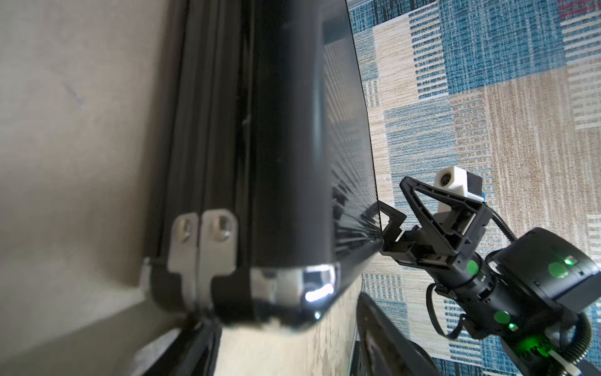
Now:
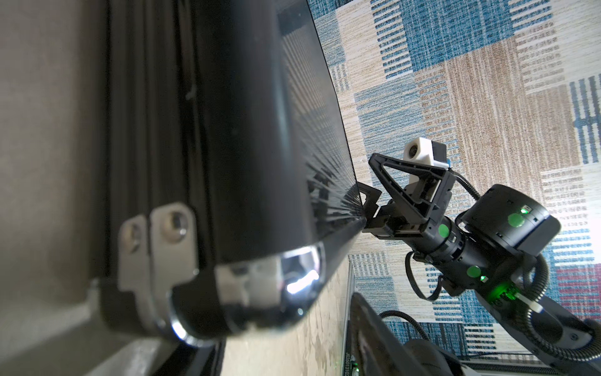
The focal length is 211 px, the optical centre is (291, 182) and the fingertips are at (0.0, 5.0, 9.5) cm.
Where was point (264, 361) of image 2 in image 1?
[275, 363]
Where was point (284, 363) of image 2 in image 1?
[293, 371]
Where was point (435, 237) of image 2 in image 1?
[463, 272]
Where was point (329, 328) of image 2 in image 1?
[337, 345]
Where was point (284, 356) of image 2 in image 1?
[294, 363]
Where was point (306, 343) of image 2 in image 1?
[314, 355]
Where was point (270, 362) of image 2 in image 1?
[281, 366]
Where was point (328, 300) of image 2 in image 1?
[338, 317]
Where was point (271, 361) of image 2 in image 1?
[282, 365]
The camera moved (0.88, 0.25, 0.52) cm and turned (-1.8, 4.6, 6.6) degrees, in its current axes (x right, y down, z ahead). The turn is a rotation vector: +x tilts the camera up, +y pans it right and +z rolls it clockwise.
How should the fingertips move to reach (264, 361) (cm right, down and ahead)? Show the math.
In image 1: (275, 363)
Lens distortion: small
Corrected for the turn = (275, 363) rotated by (1.8, -4.6, -6.6) degrees = (279, 354)
Parallax in x = 279 - 264 = 15 px
Pixels from centre = 279 - 291 = -12 px
Depth = (focal length * move right - pixels from centre * move ahead) / parallax = (211 * 0.88 - (-12) * 0.52) / 15 = (185.68 - (-6.24)) / 15 = 191.92 / 15 = 12.8 cm
Right of the camera ≈ -1.6 cm
Down from the camera ≈ 10.2 cm
From the fingertips = (right, down, depth) - fingertips = (-1.6, 10.2, 12.8) - (0.0, 5.0, 9.5) = (-1.6, 5.2, 3.3) cm
Between the fingers? no
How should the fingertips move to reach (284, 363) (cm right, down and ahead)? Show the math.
In image 1: (293, 371)
Lens distortion: small, but non-square pixels can throw off triangulation
Estimated depth ≈ 15.7 cm
Right of the camera ≈ -0.5 cm
Down from the camera ≈ 12.7 cm
From the fingertips = (right, down, depth) - fingertips = (-0.5, 12.7, 15.7) - (0.0, 5.0, 9.5) = (-0.5, 7.7, 6.2) cm
Between the fingers? no
